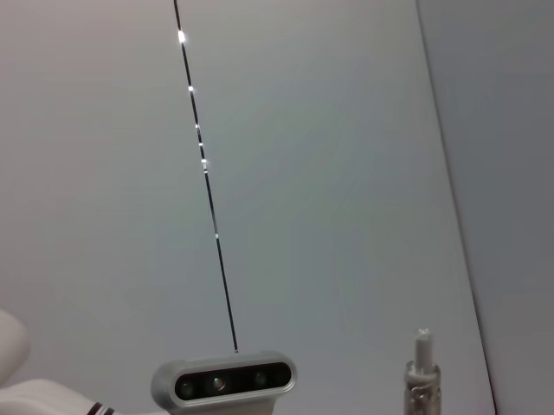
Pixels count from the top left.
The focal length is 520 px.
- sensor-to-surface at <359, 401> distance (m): 0.839
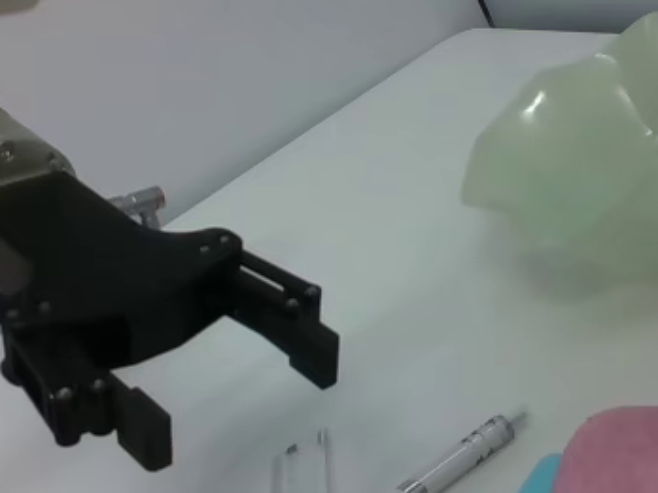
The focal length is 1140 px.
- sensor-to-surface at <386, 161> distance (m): 0.792
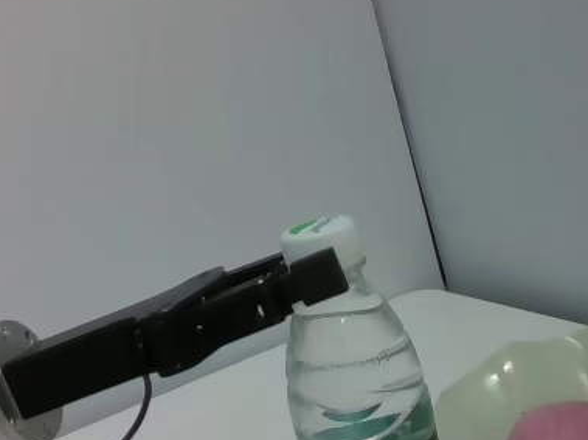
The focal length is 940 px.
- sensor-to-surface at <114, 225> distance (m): 0.786
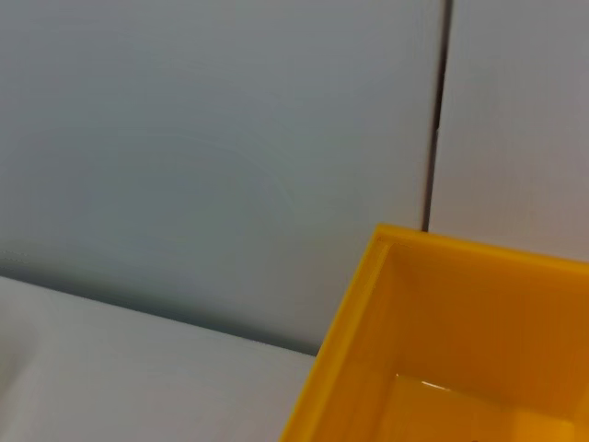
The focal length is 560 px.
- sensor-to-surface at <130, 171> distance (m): 0.355
